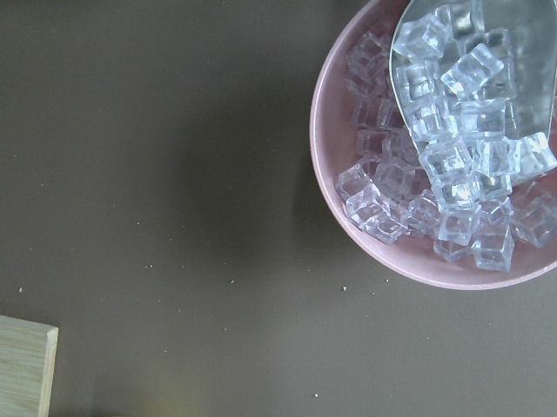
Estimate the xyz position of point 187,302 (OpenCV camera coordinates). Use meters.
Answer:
(-0.083, 0.086, 0.361)

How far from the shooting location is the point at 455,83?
0.25 metres

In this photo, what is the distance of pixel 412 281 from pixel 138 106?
0.928ft

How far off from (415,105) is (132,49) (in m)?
0.24

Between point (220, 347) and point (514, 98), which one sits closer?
point (514, 98)

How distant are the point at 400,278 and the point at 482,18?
208 millimetres

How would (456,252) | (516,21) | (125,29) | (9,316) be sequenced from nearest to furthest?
(516,21) < (456,252) < (125,29) < (9,316)

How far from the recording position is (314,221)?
0.35 metres

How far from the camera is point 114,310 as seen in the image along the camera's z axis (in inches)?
14.37

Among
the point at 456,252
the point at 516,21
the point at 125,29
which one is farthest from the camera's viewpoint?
the point at 125,29

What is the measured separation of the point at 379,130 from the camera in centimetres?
30.8

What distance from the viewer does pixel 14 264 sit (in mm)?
366

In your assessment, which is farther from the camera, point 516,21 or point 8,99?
point 8,99

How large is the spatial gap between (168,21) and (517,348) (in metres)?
0.41

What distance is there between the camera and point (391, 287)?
0.35m

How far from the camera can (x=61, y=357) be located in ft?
1.22

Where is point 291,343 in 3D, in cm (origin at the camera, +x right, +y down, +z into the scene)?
(1.0, 12.2, 36.0)

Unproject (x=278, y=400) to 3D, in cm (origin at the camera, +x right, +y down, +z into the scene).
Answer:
(-0.1, 17.5, 36.4)

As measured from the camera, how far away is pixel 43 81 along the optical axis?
35.3cm

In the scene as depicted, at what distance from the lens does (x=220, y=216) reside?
35.4 centimetres

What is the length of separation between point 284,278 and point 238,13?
23.1 centimetres

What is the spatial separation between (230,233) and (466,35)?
9.11 inches

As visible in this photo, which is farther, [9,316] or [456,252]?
[9,316]
